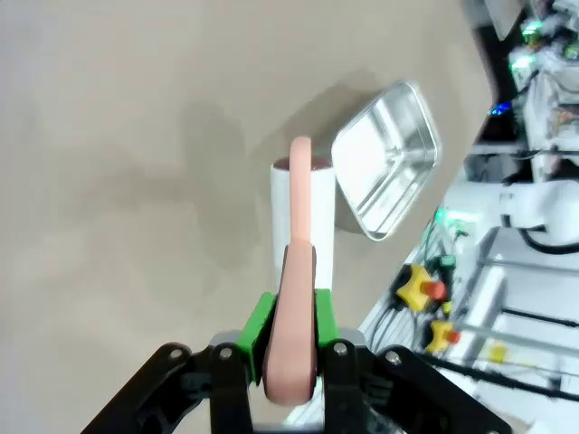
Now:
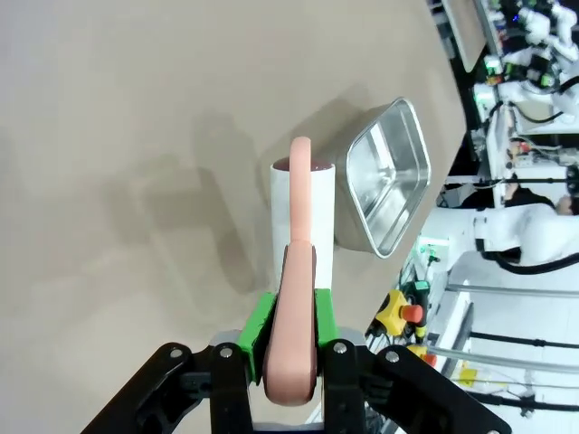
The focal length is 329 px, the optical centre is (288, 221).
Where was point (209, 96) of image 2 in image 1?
[200, 98]
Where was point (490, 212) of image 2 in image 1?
[518, 187]
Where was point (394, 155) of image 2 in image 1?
[402, 136]
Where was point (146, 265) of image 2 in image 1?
[149, 251]
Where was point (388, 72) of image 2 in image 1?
[397, 51]
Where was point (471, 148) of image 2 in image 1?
[511, 117]
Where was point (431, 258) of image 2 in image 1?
[458, 232]
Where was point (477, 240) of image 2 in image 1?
[503, 216]
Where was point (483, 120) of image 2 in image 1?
[520, 89]
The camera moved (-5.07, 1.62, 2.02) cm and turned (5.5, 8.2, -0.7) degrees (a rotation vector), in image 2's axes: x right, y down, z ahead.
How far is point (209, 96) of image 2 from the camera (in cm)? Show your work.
Same point in image 1: (200, 98)
Lens distortion: too large to triangulate
Depth ≈ 24.2 cm
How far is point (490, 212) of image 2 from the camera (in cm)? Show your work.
Same point in image 1: (518, 187)
Lens distortion: too large to triangulate
Depth ≈ 73.2 cm
